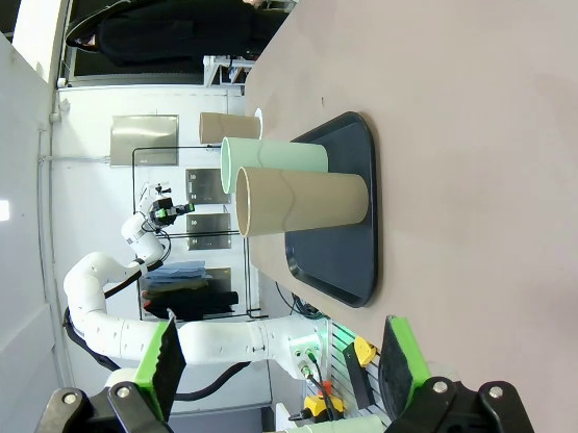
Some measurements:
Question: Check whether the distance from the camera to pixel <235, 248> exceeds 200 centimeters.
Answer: yep

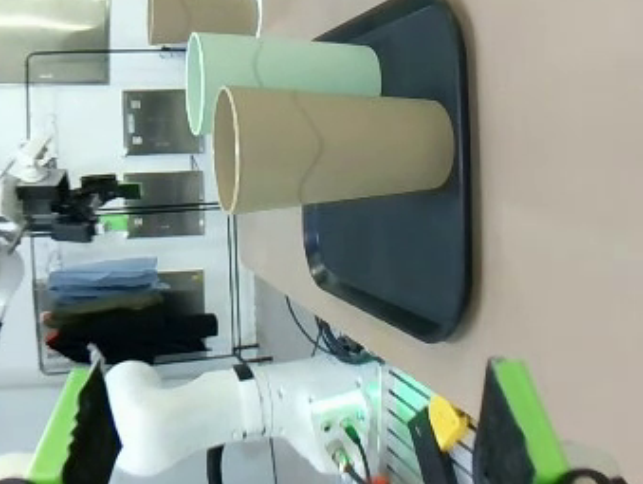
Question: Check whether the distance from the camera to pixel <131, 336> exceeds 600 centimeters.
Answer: nope

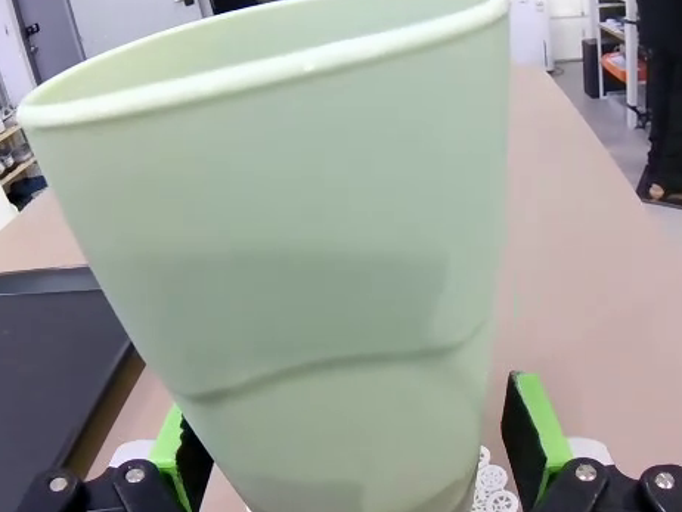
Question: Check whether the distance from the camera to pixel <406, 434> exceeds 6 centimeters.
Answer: yep

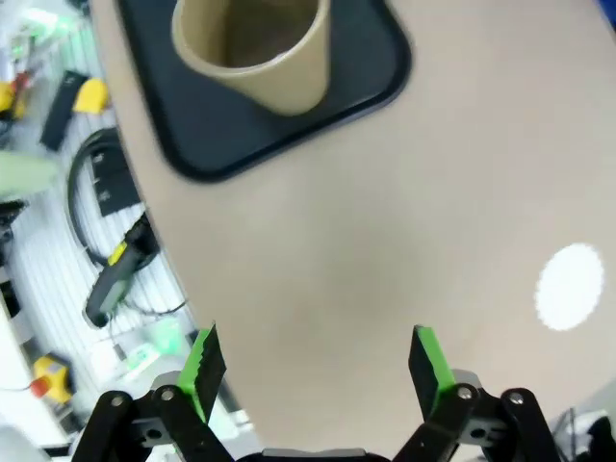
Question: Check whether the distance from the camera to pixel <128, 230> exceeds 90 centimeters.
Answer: nope

